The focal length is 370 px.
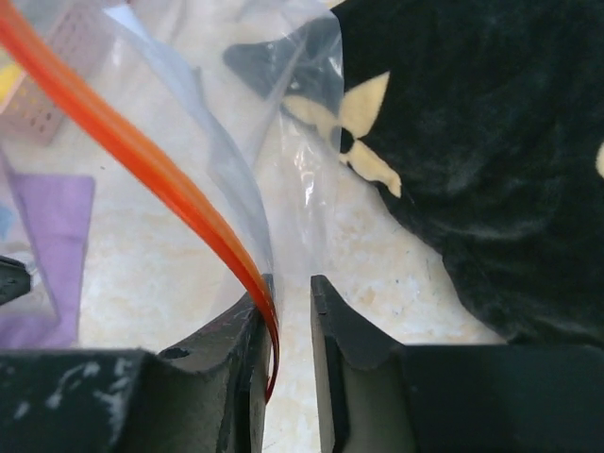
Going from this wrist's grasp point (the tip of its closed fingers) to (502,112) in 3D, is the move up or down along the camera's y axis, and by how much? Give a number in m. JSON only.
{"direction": "up", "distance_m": 0.109}

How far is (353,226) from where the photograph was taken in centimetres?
41.6

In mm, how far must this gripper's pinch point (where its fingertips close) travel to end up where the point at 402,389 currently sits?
117

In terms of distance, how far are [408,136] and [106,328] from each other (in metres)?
0.35

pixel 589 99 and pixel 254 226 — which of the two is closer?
pixel 589 99

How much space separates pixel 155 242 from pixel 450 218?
0.978 feet

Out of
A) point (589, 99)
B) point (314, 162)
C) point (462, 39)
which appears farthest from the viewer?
point (314, 162)

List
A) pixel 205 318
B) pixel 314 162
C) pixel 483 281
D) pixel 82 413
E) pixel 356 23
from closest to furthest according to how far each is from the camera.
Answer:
pixel 82 413, pixel 356 23, pixel 483 281, pixel 205 318, pixel 314 162

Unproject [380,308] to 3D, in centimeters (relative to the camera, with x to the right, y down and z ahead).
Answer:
(8.5, 8.5, 40.1)

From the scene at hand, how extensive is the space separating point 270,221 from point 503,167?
22.9 centimetres

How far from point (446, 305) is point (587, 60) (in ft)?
0.84

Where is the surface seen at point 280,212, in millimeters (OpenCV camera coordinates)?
(-23, -18, 408)

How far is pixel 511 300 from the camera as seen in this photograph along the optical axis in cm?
32.5

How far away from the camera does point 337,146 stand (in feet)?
1.31

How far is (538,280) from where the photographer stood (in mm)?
297

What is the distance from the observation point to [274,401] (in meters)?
0.37

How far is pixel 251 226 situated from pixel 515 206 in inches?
9.84

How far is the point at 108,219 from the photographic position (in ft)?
1.29

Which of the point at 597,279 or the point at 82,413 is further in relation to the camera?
the point at 597,279

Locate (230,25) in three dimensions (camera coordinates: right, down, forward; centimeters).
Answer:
(-8.4, -24.2, 43.5)

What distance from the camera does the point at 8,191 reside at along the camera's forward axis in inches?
14.98

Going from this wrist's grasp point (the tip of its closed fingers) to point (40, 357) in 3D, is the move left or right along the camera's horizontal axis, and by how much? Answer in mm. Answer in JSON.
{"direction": "left", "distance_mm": 20}

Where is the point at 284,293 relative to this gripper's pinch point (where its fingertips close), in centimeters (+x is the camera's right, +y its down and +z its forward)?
(-1.5, 4.7, 24.5)

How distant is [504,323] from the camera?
34.3cm

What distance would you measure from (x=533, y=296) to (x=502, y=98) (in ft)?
0.54

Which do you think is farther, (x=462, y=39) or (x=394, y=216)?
(x=394, y=216)

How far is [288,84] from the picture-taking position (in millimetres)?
394
